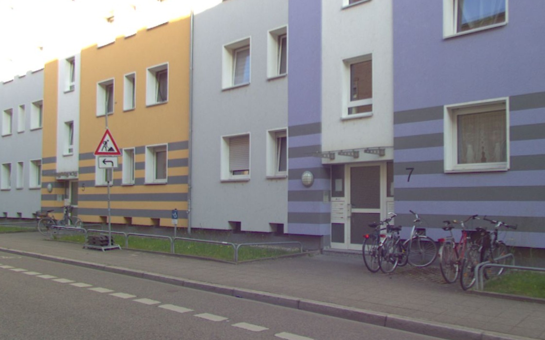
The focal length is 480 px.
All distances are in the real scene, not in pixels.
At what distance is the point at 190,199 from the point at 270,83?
467 centimetres

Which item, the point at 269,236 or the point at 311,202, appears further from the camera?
the point at 269,236

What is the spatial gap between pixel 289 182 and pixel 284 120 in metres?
1.65

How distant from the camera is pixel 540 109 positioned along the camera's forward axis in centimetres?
881

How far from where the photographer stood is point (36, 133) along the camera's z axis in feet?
76.0

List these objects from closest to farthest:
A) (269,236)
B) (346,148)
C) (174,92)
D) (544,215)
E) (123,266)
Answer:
(544,215), (123,266), (346,148), (269,236), (174,92)

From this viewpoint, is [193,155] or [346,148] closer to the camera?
[346,148]

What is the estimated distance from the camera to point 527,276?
805 centimetres

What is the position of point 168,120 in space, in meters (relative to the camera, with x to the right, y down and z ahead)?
(-3.57, -1.66, 16.68)

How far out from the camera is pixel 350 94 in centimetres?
1203

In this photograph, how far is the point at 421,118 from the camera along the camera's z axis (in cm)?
1035

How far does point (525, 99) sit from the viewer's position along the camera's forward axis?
29.4 ft

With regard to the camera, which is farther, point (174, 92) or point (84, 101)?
point (84, 101)

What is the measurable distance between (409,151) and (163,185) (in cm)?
924

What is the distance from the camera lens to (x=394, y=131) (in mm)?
10814

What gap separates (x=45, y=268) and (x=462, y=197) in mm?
9276

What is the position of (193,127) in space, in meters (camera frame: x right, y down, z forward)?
(-2.57, -1.34, 15.78)

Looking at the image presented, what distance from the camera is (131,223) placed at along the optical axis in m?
17.7

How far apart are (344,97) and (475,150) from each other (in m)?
3.41

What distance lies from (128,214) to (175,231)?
3418 millimetres

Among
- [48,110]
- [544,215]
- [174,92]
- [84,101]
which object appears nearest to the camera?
[544,215]

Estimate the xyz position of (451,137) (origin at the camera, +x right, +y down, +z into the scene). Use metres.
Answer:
(3.74, -0.66, 10.09)

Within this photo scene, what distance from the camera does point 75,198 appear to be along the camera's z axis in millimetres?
21482
